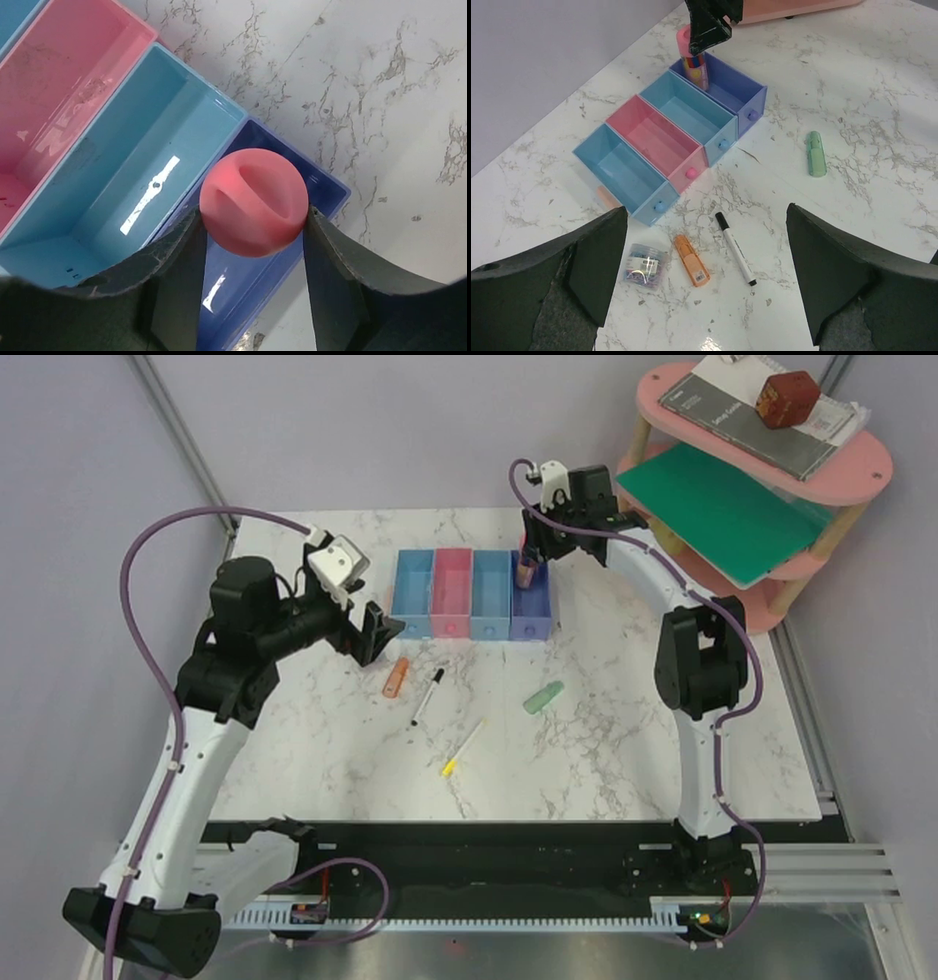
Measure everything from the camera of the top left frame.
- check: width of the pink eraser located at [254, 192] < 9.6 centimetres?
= yes
